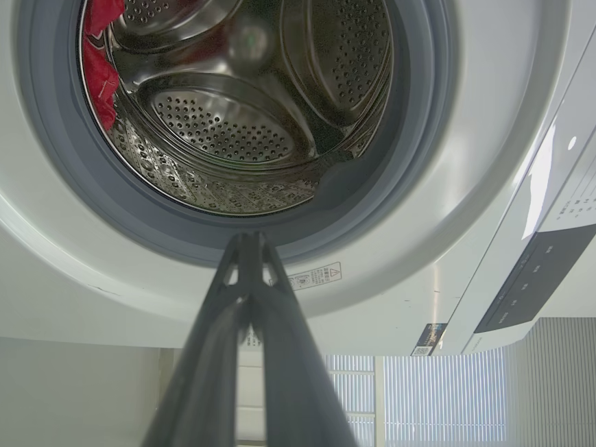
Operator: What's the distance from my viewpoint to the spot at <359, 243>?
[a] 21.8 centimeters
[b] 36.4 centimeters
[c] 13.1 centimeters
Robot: b
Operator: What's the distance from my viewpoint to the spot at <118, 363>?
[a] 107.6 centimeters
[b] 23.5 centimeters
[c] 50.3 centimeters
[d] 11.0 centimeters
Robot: a
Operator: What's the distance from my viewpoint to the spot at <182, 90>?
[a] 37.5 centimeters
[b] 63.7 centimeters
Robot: b
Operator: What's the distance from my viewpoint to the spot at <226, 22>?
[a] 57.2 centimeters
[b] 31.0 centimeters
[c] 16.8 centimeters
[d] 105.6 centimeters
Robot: a
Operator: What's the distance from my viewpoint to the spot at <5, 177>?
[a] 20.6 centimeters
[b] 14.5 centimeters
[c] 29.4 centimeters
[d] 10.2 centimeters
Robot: c
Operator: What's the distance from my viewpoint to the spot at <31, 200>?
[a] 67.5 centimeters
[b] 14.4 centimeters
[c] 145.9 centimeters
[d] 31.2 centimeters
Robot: d
